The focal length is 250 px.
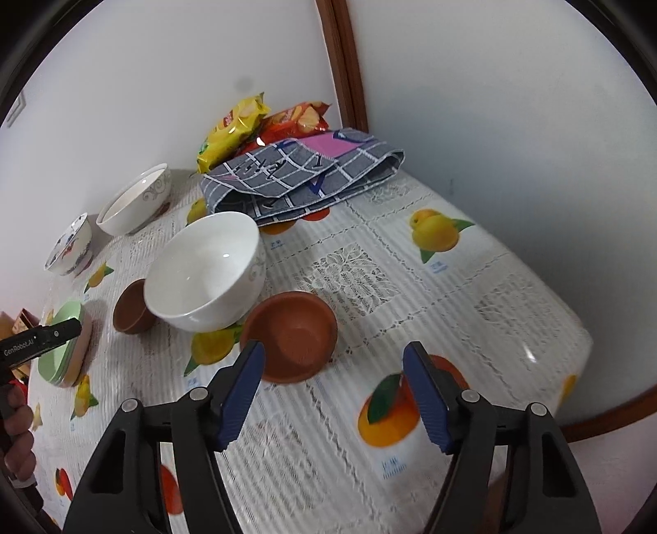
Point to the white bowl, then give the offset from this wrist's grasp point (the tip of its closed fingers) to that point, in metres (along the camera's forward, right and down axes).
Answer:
(205, 273), offset (0.113, -0.135, -0.043)

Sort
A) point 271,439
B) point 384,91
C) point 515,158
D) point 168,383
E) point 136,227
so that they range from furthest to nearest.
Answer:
point 384,91 → point 136,227 → point 515,158 → point 168,383 → point 271,439

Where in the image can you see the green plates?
(68, 345)

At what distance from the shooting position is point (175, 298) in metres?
0.205

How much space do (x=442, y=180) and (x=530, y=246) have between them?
8.45 inches

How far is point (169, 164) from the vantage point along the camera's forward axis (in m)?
0.460

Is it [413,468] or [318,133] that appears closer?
[413,468]

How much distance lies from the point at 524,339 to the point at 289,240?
0.833ft

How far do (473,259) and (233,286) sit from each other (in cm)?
21.3

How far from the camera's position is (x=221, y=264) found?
242 millimetres

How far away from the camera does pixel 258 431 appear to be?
0.156 metres

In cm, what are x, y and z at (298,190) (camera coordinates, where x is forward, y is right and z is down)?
(30.0, -4.4, -11.2)

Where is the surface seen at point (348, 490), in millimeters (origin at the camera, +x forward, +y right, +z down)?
(124, 10, 138)

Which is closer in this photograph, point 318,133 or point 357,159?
point 357,159

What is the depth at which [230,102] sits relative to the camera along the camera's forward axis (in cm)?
43.4

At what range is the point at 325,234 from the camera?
0.270 metres

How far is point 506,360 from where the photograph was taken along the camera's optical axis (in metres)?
0.156

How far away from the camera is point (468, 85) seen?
0.251 m

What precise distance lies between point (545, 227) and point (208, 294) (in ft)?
1.439
